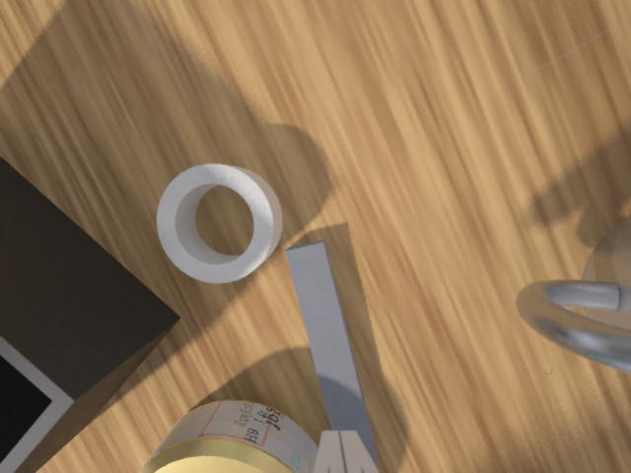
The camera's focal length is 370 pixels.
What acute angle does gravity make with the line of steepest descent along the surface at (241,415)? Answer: 0°
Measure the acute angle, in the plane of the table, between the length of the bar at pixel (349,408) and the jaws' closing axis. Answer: 75°
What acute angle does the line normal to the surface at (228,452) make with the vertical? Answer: 44°
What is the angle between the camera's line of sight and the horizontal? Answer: 80°
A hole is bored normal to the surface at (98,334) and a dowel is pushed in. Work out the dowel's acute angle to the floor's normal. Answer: 90°
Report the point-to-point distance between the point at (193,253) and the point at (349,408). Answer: 9.4 centimeters
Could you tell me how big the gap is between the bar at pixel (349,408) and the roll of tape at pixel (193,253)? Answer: 0.5 centimeters
